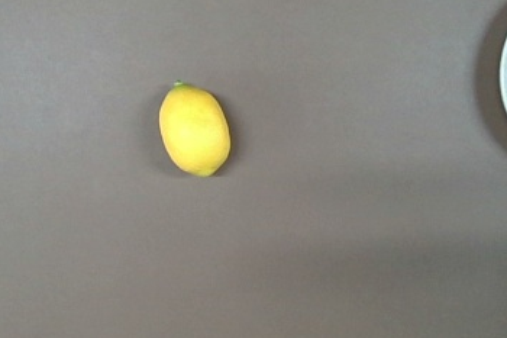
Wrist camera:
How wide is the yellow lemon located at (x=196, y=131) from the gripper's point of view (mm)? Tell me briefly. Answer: The estimated width of the yellow lemon located at (x=196, y=131) is 64 mm.
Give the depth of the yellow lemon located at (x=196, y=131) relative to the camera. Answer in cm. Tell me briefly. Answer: The range from the camera to the yellow lemon located at (x=196, y=131) is 50.7 cm.
